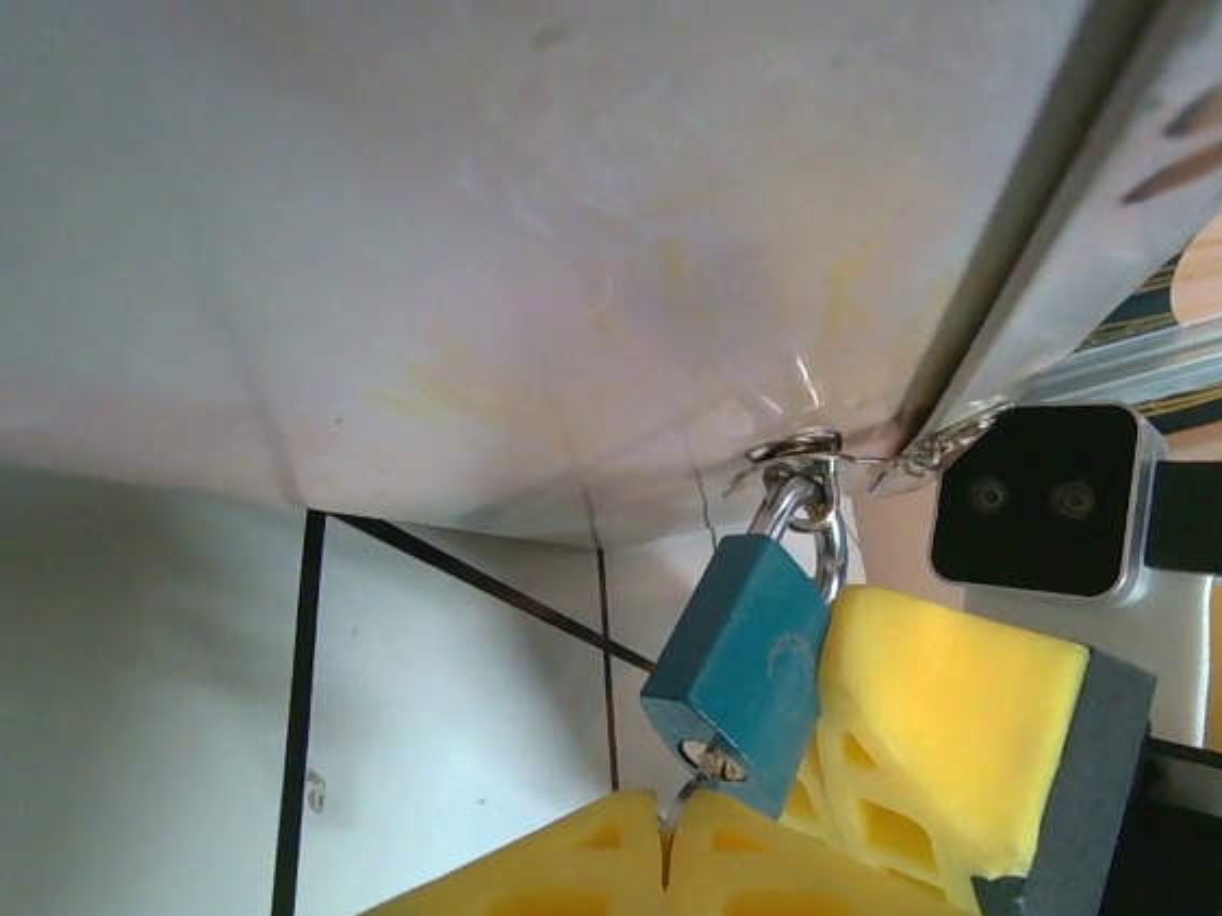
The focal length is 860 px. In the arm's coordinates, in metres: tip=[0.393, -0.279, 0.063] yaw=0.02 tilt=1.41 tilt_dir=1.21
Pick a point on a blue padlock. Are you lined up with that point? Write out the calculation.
Blue padlock: at (749, 663)
Where the gripper would land if lowered vertically: (286, 894)
Offset right in the image ≈ -0.006 m (measured parallel to the ground, though from here the point appears right of the landing spot)
Offset up in the image ≈ 0.016 m
Image right, in the arm's axes = (cos(yaw), sin(yaw)) = (cos(0.02), sin(0.02)) = (1.000, 0.020)
Image up, in the arm's axes = (-sin(yaw), cos(yaw)) = (-0.020, 1.000)
Move = offset right · image right + offset up · image up = -0.006 · (1.000, 0.020) + 0.016 · (-0.020, 1.000) = (-0.006, 0.016) m
Goal = tip + move = (0.393, -0.279) + (-0.006, 0.016) = (0.387, -0.263) m
Length of the move = √((-0.006)² + 0.016²) = 0.017 m
Lined up (within 0.02 m)? 0.017 < 0.02, so yes
